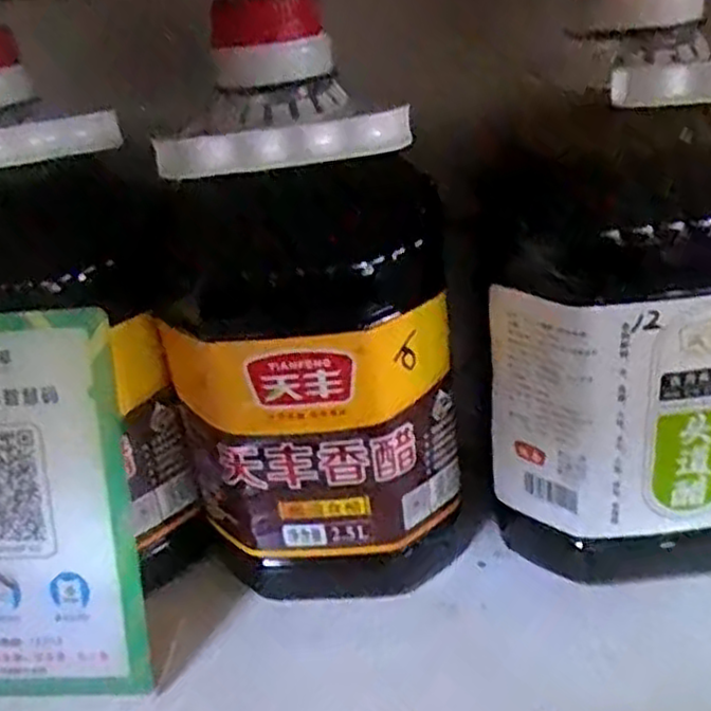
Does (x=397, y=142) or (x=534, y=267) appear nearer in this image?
(x=397, y=142)

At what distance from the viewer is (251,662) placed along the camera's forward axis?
341mm

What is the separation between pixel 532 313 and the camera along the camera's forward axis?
0.992 feet

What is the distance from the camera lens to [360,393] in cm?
31.1

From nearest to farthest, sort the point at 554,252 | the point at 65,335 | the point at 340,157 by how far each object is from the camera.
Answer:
1. the point at 340,157
2. the point at 65,335
3. the point at 554,252

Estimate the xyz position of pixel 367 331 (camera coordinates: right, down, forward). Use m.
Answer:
(0.005, -0.009, 0.299)

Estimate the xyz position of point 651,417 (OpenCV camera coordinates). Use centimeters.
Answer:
(11.6, 2.4, 30.5)

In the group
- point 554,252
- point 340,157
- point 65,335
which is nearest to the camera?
point 340,157

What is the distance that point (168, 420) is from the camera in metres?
0.36

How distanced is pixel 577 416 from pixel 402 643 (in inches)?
5.00

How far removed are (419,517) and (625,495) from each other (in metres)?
0.09

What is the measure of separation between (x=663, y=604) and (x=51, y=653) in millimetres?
260

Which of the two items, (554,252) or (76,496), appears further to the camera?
(554,252)

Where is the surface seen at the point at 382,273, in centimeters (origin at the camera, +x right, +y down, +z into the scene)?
(1.0, -3.1, 29.5)

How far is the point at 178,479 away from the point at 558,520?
177 millimetres

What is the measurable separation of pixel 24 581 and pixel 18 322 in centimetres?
10.8

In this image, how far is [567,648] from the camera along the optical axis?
0.32 m

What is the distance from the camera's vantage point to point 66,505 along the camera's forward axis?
31.5 centimetres

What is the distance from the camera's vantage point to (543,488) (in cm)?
33.9

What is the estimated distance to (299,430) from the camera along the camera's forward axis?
320 mm

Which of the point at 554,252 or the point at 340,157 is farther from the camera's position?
the point at 554,252

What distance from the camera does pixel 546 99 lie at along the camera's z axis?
0.31 m

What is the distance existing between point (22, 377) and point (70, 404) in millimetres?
21
